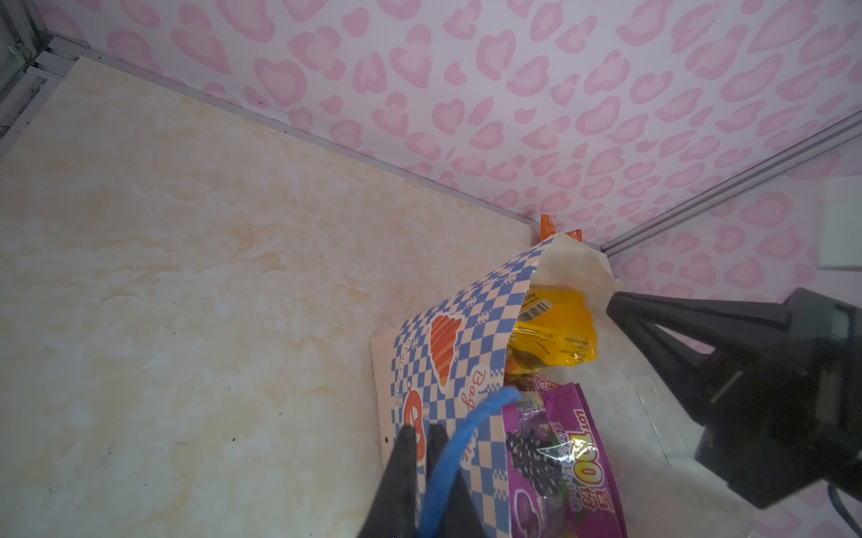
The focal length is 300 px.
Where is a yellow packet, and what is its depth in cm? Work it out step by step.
Position in the image: (555, 339)
Opposite edges: (550, 366), (554, 286)
Apparent span = √((554 - 550)² + (366 - 286)²) = 80 px
True span ≈ 7.5 cm
Distance from the camera = focal length × true span / apparent span = 300 × 7.5 / 80 = 28.1 cm
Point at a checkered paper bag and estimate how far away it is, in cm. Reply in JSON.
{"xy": [441, 355], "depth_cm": 23.2}
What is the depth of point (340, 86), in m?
0.470
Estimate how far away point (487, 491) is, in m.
0.153
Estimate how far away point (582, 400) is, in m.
0.301
